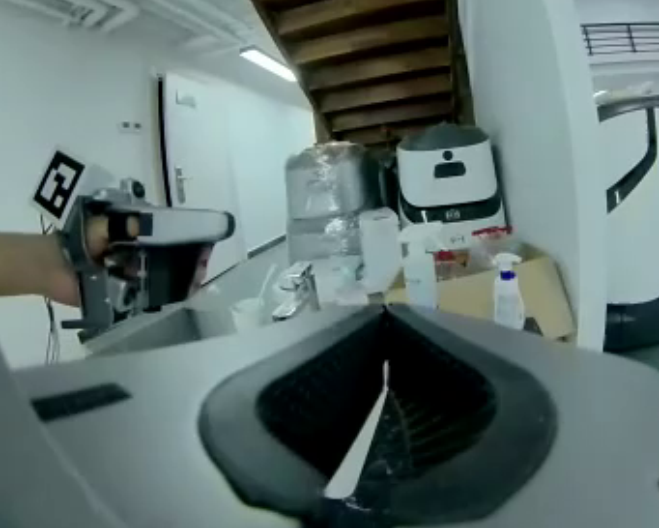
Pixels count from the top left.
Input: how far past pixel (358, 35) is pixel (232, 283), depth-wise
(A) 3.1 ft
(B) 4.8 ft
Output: (B) 4.8 ft
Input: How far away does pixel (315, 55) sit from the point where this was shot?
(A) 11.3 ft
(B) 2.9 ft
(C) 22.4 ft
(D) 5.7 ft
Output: (D) 5.7 ft
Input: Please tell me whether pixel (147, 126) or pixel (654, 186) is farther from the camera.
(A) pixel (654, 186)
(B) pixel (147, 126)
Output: (B) pixel (147, 126)
